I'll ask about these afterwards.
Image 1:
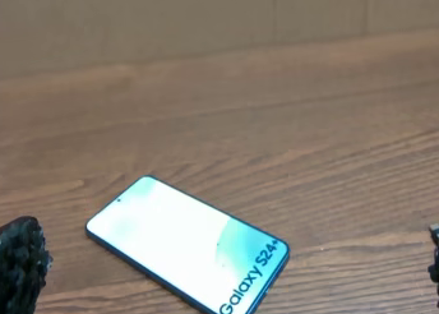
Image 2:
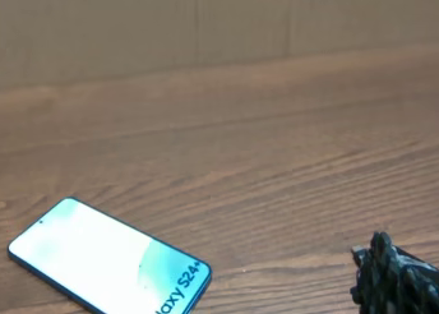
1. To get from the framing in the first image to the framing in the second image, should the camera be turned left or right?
right
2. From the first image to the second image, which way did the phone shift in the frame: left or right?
left
